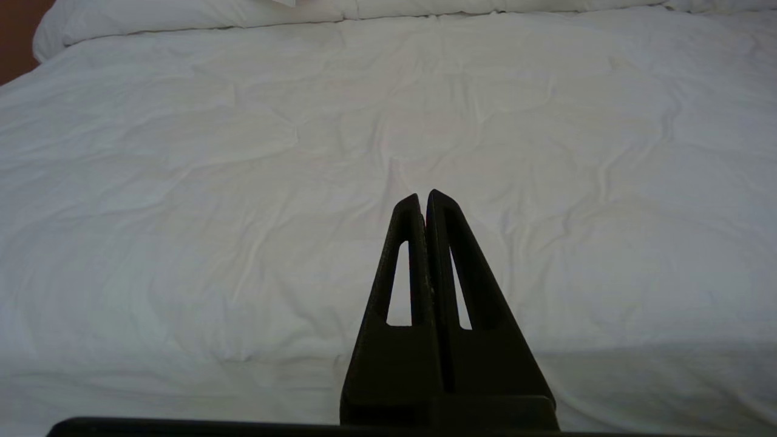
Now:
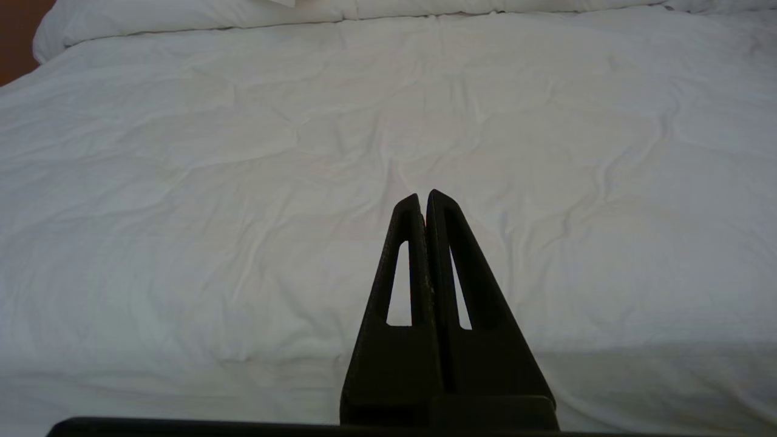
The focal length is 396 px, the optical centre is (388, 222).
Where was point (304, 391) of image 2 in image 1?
[304, 391]
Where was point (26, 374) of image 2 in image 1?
[26, 374]
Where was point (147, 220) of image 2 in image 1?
[147, 219]
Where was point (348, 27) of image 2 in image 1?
[349, 27]
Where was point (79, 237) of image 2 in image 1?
[79, 236]
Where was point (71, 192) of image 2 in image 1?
[72, 191]
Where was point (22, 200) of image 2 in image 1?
[22, 199]
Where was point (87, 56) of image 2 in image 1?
[87, 55]
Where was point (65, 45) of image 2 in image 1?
[65, 44]
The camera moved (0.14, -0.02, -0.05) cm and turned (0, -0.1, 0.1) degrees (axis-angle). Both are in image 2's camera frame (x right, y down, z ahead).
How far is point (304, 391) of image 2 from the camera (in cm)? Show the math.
Same point in image 1: (304, 391)
Lens distortion: small
Corrected for the turn = (304, 391) rotated by (0, 0.1, -0.1) degrees = (305, 391)
Shift in x = 305 - 304 = 1 px, too small to triangulate
Estimated depth ≈ 43.4 cm
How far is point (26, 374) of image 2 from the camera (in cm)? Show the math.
Same point in image 1: (26, 374)
Lens distortion: small
Corrected for the turn = (26, 374) rotated by (0, 0.1, -0.1) degrees = (28, 374)
Shift in x = 28 - 26 = 2 px, too small to triangulate
Estimated depth ≈ 41.6 cm
